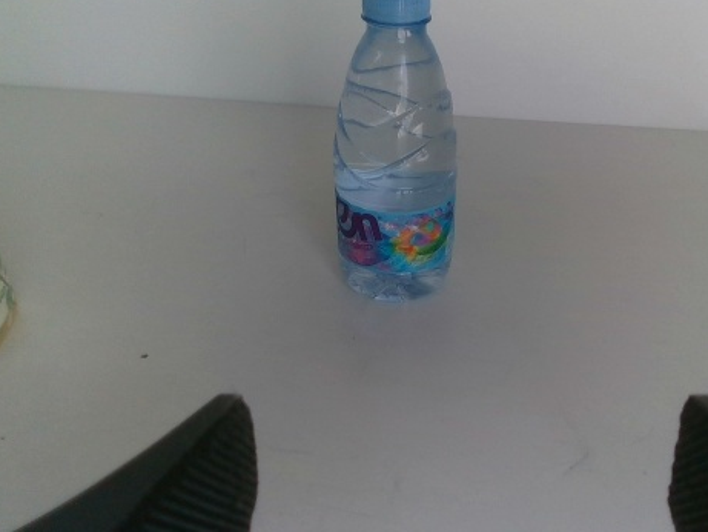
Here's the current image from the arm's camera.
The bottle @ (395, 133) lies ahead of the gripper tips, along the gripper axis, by 23.6 centimetres.
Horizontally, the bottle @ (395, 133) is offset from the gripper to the left.
